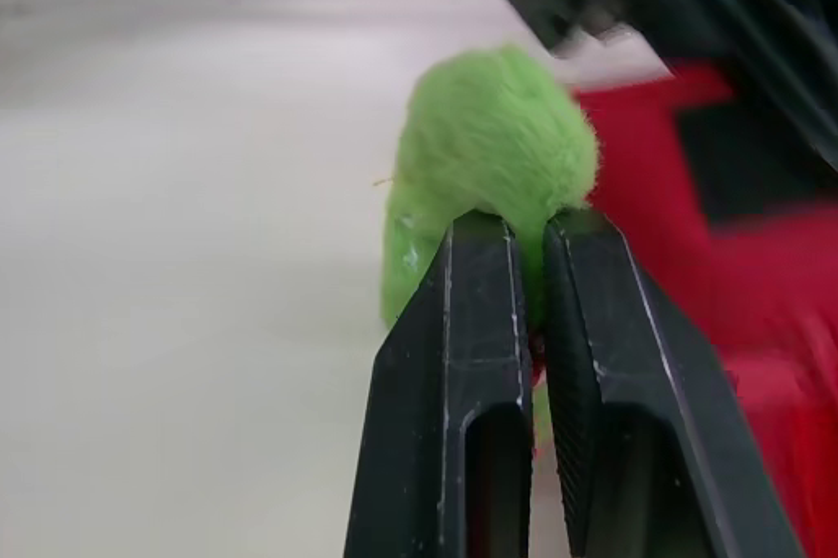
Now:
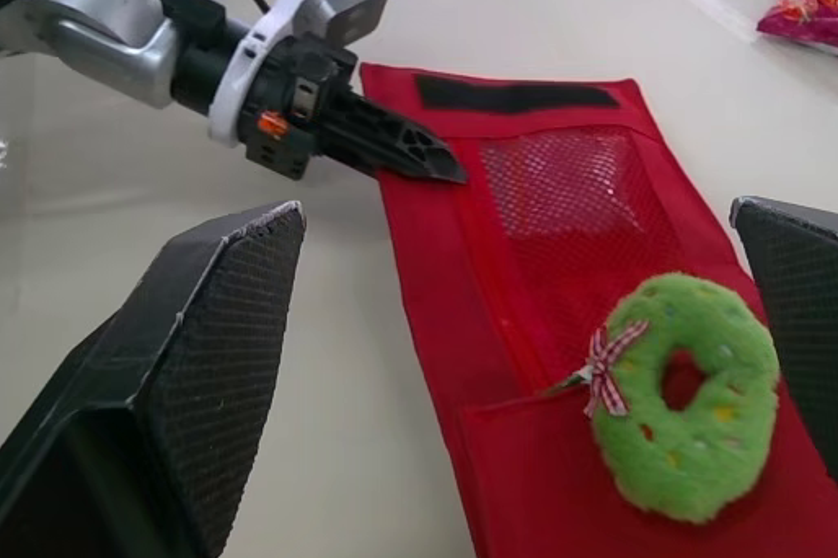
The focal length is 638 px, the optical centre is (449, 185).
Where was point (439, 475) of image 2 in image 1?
out of view
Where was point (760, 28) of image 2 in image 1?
out of view
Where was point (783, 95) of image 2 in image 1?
out of view
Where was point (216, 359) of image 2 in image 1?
on the gripper
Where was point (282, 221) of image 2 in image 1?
on the gripper
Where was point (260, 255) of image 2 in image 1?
on the gripper
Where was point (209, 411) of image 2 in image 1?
on the gripper
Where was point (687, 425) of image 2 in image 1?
out of view
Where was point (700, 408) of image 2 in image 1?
out of view
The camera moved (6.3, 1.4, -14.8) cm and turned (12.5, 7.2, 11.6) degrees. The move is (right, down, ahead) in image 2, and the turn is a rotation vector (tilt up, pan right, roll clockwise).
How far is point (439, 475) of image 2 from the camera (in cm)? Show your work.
In image 1: out of view, so can't triangulate
Depth by eye ≈ 23.4 cm
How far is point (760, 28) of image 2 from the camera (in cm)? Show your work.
In image 1: out of view, so can't triangulate
Depth by eye ≈ 53.6 cm
